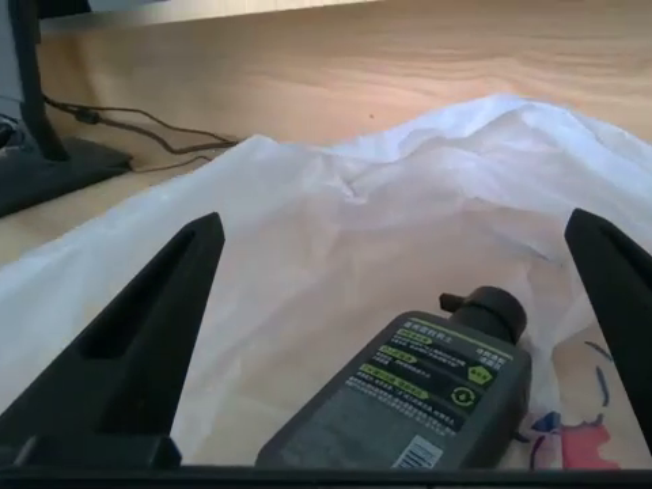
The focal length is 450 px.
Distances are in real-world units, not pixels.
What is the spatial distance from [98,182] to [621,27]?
54.0 centimetres

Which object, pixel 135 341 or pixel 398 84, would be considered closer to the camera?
pixel 135 341

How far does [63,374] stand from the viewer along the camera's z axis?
7.5 centimetres

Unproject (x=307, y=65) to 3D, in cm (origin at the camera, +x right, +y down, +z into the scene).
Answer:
(-1.8, -18.5, 45.9)

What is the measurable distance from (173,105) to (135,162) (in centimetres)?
11.9

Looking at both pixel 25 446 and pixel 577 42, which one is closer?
pixel 25 446

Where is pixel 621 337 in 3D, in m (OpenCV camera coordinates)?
(0.064, 0.020, 0.091)

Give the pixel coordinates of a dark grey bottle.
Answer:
(394, 401)

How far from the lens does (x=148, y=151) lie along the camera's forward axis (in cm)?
60.1

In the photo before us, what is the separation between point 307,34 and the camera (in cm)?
43.8

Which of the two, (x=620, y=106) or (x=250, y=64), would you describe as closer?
(x=620, y=106)

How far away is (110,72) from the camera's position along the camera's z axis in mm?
694

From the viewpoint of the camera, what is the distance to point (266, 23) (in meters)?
0.464

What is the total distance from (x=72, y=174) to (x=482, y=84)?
466 mm

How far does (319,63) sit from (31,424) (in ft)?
1.431

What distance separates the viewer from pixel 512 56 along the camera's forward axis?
0.328m

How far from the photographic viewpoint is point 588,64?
11.74 inches

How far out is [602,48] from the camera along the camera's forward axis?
0.288 m
